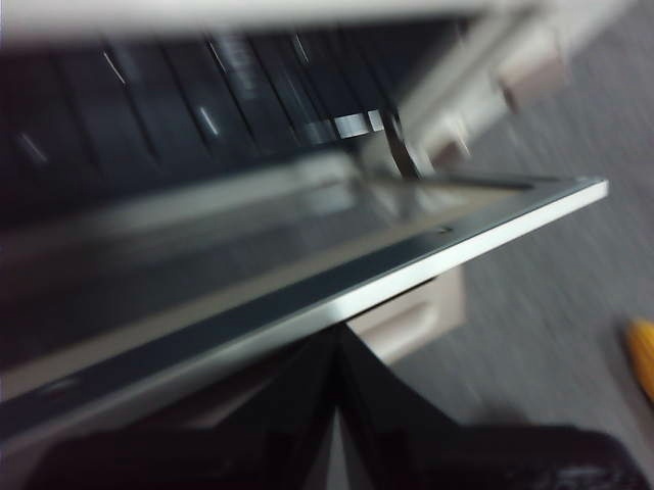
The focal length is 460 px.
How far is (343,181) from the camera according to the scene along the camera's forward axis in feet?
0.95

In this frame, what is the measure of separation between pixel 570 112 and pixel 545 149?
7.1 cm

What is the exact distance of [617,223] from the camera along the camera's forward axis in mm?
451

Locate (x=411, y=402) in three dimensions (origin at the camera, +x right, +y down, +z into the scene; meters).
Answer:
(0.014, 0.029, 0.087)

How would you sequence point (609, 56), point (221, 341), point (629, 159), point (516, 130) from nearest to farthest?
point (221, 341) → point (516, 130) → point (629, 159) → point (609, 56)

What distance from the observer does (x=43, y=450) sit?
101mm

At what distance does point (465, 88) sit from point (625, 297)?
0.29 metres

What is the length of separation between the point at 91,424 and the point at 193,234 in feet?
0.52

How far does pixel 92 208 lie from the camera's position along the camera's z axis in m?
0.24

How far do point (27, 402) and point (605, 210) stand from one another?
1.577ft

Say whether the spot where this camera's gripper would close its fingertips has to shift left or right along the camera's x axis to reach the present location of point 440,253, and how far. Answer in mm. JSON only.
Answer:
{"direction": "right", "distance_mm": 33}

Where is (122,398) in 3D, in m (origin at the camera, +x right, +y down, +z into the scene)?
(-0.049, 0.035, 0.107)

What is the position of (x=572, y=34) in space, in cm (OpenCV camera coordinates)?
(11.3, -10.1, 22.2)

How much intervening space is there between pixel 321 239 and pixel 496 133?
0.797 ft

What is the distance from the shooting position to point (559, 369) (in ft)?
1.19

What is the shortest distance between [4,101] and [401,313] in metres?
0.23

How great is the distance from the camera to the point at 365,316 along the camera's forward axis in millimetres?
176

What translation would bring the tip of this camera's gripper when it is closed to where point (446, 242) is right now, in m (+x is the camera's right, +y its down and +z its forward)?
(0.036, -0.031, 0.030)

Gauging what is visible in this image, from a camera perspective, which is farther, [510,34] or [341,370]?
[510,34]

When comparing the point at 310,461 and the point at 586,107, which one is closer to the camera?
the point at 310,461

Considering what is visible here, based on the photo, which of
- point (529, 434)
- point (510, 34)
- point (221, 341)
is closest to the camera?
point (529, 434)

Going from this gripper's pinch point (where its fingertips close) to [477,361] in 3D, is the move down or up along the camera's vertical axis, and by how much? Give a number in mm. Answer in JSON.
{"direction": "down", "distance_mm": 55}

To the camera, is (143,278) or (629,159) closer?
(143,278)

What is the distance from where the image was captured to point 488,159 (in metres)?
0.42

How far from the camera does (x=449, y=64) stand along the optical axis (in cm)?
22.7

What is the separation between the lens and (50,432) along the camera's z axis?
0.331 feet

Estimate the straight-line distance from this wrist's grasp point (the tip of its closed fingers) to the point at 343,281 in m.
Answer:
0.03
